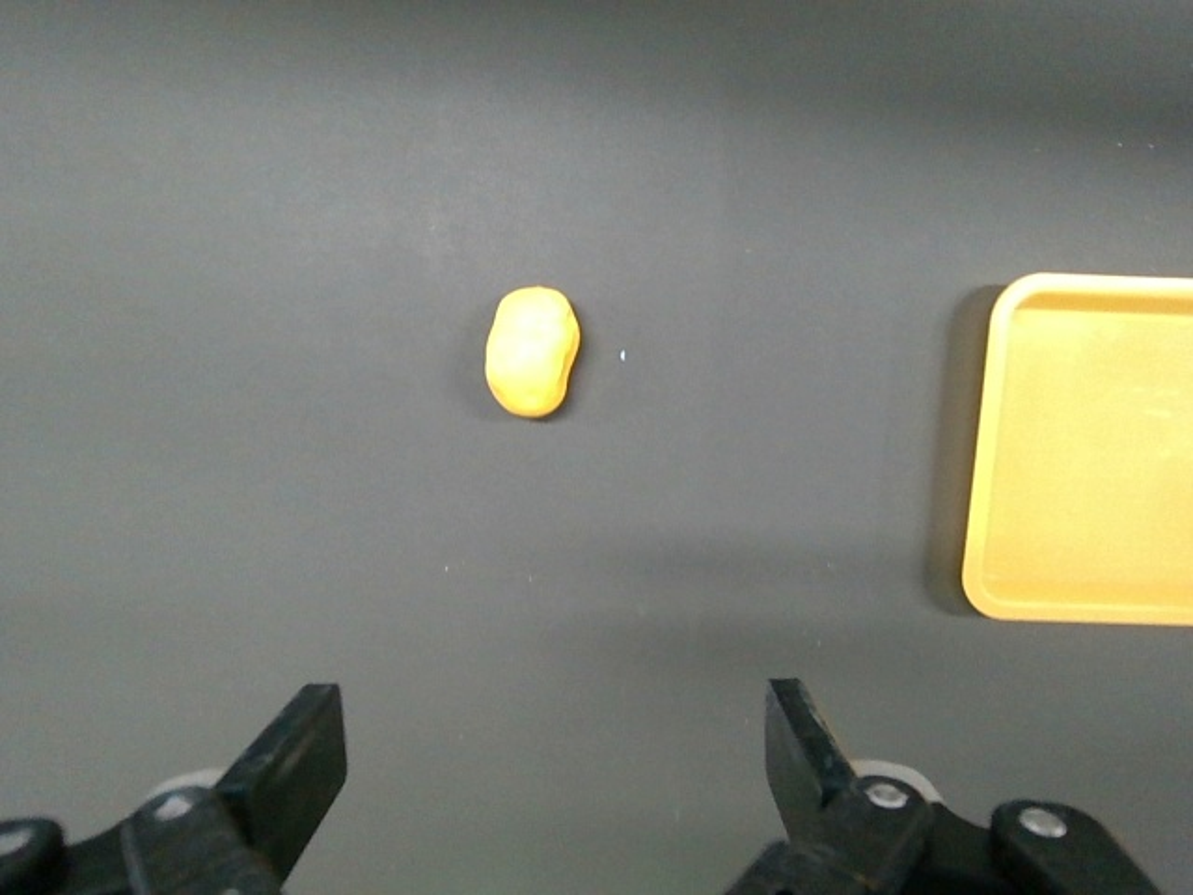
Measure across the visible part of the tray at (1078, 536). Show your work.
Real span ≈ 26.2 cm
Edges: (1076, 619), (1087, 276)
Span in the image = √((1087 − 1076)² + (619 − 276)²) = 343 px
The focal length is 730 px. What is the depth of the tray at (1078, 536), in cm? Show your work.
Depth = focal length × real span / span in the image = 730 × 26.2 / 343 = 55.8 cm
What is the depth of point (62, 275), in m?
0.549
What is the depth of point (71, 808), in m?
0.606
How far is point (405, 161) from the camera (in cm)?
54.0
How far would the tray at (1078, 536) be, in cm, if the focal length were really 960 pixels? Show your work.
Depth = focal length × real span / span in the image = 960 × 26.2 / 343 = 73.3 cm
